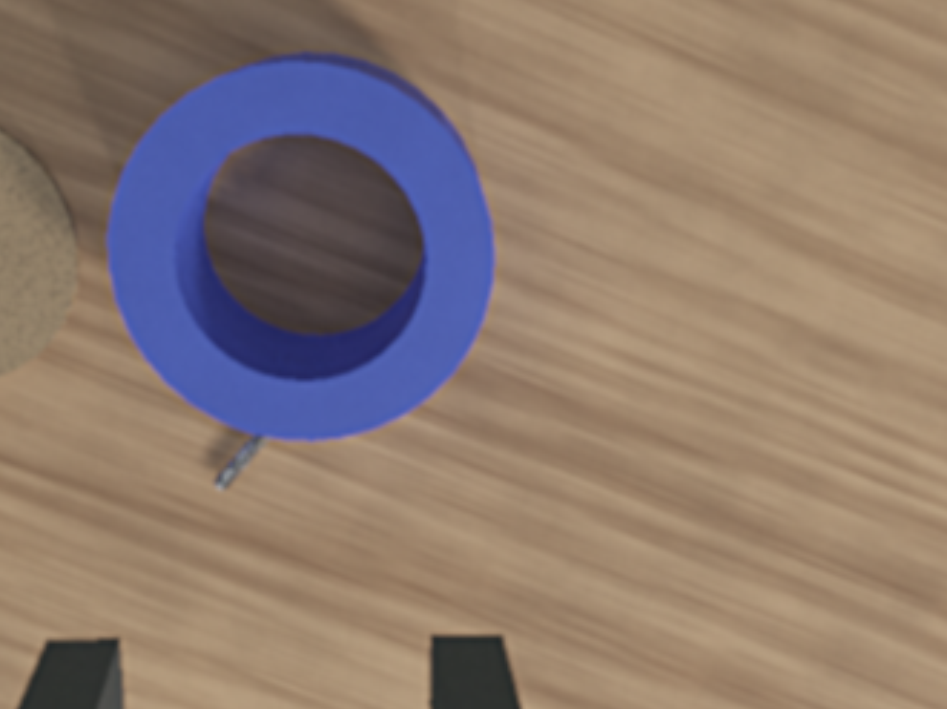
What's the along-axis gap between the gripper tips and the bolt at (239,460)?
20.0 centimeters
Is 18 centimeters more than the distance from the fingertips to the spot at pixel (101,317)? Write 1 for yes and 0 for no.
0
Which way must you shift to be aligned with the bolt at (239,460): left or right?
Left
